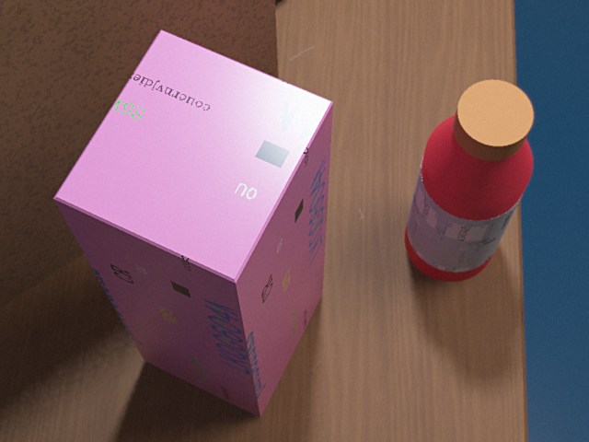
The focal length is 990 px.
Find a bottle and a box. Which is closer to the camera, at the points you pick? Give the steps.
Bottle: pixel (470, 181), depth ≈ 41.4 cm
Box: pixel (207, 216), depth ≈ 31.0 cm
Compare the depths: 31.0 < 41.4
Closer: box
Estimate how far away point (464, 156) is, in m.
0.407
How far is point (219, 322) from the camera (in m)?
0.355
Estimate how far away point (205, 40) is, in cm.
42.8
